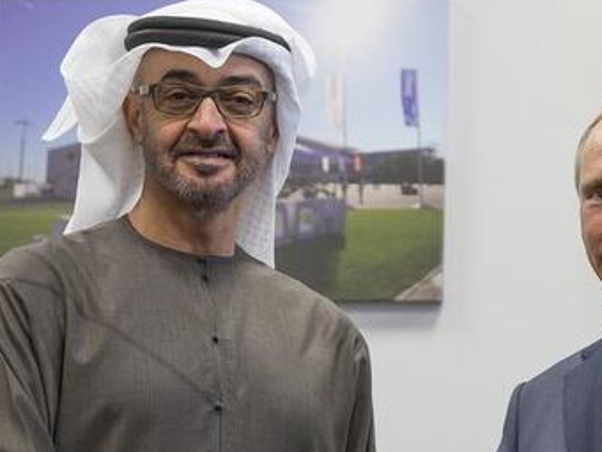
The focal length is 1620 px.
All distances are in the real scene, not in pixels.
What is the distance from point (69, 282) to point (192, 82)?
360 mm

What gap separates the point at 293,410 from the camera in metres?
2.41

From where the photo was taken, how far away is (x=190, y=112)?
2501 millimetres

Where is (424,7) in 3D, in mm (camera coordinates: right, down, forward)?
(279, -492, 3685)

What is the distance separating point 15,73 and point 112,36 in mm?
1278

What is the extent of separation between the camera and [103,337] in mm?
2384

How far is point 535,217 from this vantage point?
360 centimetres

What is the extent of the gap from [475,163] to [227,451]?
1456 millimetres

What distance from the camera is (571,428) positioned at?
2.27 meters

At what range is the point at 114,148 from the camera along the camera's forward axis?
2.59 m

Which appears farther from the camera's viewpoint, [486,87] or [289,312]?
[486,87]

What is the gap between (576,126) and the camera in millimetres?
3616

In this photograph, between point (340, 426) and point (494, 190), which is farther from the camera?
point (494, 190)

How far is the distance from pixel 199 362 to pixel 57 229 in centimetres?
143

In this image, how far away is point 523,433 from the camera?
7.85ft

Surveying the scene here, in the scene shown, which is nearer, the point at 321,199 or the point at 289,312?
the point at 289,312

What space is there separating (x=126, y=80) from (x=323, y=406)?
59 centimetres

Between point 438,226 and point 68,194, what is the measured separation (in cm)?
86

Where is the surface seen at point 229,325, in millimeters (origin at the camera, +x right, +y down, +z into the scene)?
(-109, 151, 2462)

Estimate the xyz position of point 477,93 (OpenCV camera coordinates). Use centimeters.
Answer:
(40, -30, 367)

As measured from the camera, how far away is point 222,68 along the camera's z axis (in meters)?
2.51
